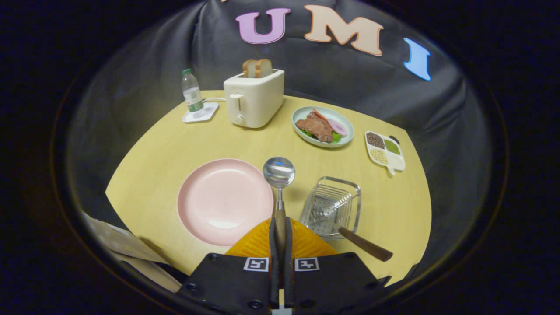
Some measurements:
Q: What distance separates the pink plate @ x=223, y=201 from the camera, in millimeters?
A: 280mm
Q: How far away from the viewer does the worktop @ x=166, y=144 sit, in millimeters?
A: 380mm
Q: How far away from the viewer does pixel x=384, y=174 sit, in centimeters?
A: 35.2cm
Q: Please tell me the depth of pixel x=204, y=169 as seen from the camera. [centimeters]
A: 30.7cm
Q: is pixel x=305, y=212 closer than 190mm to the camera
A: no
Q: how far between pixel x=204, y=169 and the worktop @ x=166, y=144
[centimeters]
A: 25.6cm
